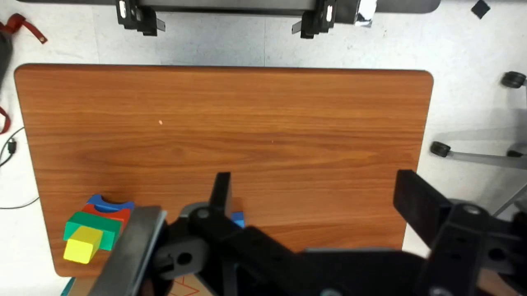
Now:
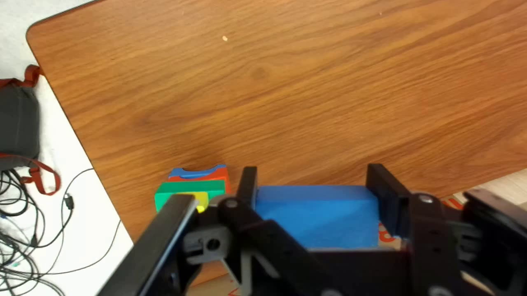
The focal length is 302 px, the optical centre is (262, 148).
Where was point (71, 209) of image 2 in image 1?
[11, 153]
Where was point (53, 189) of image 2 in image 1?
[1, 130]
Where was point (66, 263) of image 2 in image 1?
out of view
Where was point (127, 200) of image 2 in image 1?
[52, 204]
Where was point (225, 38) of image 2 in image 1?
[160, 122]
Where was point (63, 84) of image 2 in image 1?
[31, 113]
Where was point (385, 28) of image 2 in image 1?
[272, 152]
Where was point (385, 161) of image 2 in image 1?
hidden
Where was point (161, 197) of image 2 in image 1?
[70, 225]
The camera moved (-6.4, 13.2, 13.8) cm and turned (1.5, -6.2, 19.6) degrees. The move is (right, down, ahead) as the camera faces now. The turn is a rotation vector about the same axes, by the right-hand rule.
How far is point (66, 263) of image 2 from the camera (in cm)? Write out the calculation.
Match in image 1: out of view, so can't triangulate
Depth ≈ 114.3 cm
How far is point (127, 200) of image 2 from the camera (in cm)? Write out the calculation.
Match in image 1: (52, 204)
Lens distortion: small
With the camera's turn undone = (52, 204) rotated by (-1.5, 6.2, -19.6) degrees = (125, 267)
Shift in y = 267 - 200 = 67 px
Pixels from centre = 267 - 148 = 119 px
Depth = (focal length * move down - pixels from centre * move ahead) / shift = (302 * 13.2 - 119 * 13.8) / 67 = (3986.4 - 1642.2) / 67 = 2344.2 / 67 = 35.0 cm
